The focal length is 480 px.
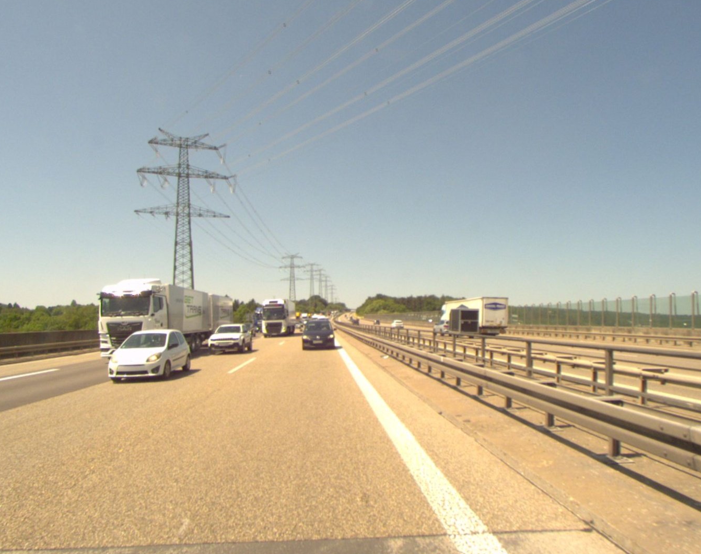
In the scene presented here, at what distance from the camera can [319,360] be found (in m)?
19.4

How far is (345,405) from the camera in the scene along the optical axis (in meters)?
9.28

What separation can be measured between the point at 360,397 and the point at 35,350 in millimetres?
22027

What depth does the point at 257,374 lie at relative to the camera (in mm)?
15037

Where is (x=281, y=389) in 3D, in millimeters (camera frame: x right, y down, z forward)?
(-1800, 2833, 11691)

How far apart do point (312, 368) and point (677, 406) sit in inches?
413

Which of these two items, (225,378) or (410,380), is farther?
(225,378)

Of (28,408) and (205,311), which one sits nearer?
(28,408)

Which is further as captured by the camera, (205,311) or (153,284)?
(205,311)

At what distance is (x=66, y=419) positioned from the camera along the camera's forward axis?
336 inches

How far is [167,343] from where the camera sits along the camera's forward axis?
14125 mm

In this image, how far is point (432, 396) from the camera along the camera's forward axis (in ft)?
30.3

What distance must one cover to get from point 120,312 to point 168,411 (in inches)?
511

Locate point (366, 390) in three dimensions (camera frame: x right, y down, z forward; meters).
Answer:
(0.33, 2.61, 10.70)

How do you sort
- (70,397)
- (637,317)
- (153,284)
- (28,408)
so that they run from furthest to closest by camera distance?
(637,317) > (153,284) > (70,397) > (28,408)

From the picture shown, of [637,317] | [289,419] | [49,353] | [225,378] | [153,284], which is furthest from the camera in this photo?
[637,317]

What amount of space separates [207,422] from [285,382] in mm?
5112

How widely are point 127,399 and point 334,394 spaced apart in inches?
196

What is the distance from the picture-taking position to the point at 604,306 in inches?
1663

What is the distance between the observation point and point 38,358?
2328cm

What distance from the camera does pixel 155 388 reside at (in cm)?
1261

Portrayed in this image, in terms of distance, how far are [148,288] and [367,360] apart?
34.1 ft

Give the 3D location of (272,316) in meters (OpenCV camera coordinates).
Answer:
(-8.13, 4.12, 47.62)
